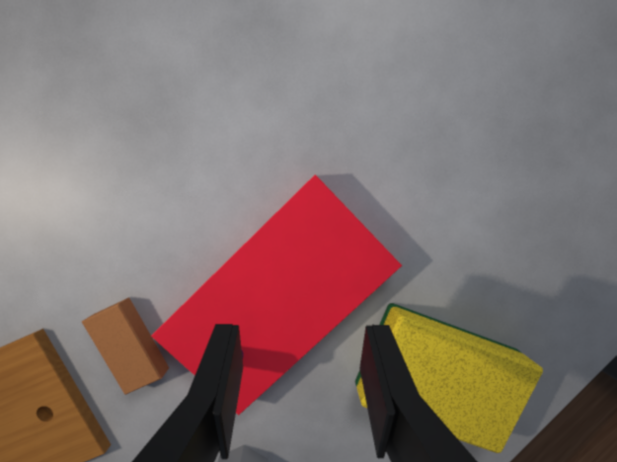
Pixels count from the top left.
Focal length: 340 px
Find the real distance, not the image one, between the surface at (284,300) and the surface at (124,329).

About 3.8 in

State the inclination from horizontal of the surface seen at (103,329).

About 0 degrees

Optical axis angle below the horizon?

About 82 degrees

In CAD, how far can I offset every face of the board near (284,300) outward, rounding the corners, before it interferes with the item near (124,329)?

About 0.4 in

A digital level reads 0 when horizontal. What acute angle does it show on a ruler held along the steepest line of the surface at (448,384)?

About 0 degrees

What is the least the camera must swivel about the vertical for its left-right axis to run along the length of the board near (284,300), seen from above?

About 44 degrees

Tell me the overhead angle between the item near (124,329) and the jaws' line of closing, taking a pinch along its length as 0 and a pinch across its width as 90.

About 64 degrees

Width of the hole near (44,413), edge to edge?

About 0.4 in

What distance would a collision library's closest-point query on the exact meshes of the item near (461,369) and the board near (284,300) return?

About 0.7 in

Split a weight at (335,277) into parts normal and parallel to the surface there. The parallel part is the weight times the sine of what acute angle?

About 0 degrees

